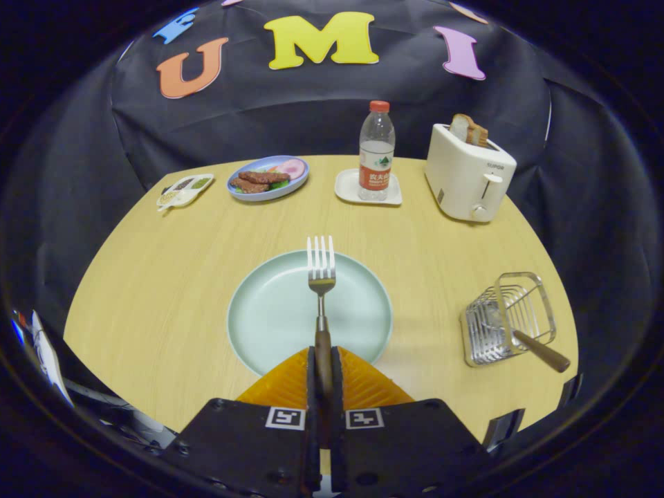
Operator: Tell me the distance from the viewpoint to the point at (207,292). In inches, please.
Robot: 12.1 inches.
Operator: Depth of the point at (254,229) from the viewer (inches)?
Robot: 16.1 inches.
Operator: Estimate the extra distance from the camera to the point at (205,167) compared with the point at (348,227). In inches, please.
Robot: 11.2 inches.
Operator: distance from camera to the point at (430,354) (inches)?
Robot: 8.9 inches.
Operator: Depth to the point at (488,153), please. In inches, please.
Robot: 10.7 inches.
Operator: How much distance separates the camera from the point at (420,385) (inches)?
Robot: 7.8 inches.
